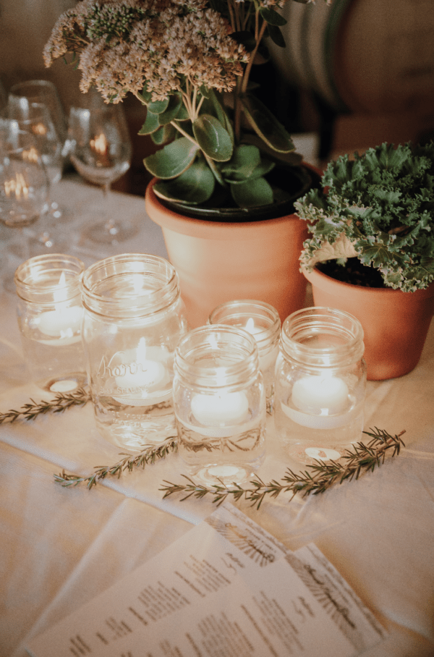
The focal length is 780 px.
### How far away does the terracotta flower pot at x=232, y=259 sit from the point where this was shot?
From the viewpoint of this photo, the terracotta flower pot at x=232, y=259 is 731 millimeters away.

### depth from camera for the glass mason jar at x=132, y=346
The distance between the lens and the glass mason jar at x=132, y=346 is 686 millimeters.

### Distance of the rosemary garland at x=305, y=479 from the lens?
Seen from the camera, the rosemary garland at x=305, y=479 lies at a depth of 634 millimeters.

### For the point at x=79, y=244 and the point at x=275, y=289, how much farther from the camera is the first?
The point at x=79, y=244 sits deeper in the scene than the point at x=275, y=289, by 226 millimeters.

